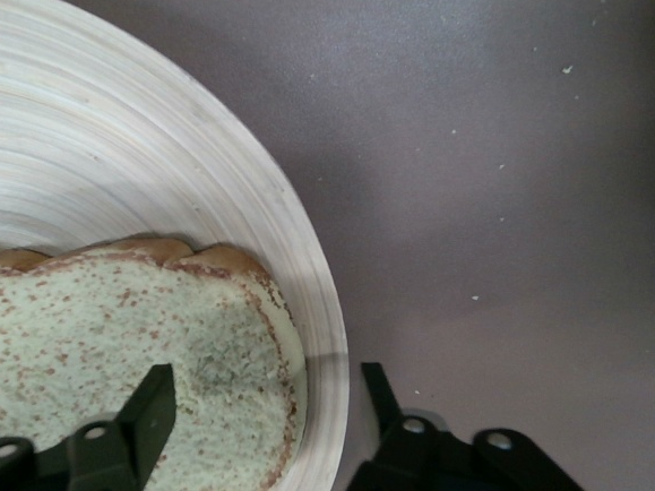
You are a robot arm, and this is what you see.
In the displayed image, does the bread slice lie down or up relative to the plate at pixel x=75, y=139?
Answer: down
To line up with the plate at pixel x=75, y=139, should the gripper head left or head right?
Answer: left
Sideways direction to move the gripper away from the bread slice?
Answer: right
